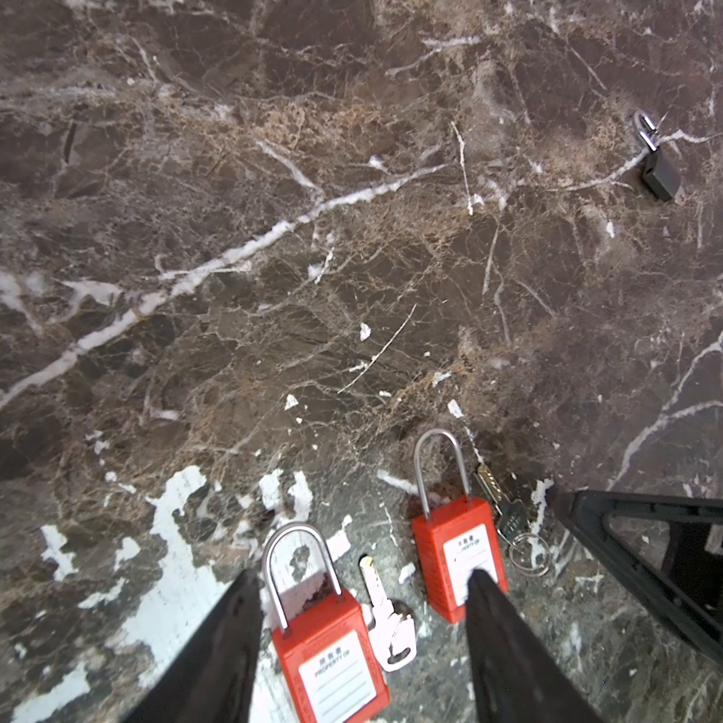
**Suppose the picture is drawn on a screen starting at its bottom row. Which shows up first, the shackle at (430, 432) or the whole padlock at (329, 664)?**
the whole padlock

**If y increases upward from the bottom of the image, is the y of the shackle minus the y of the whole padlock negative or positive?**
positive

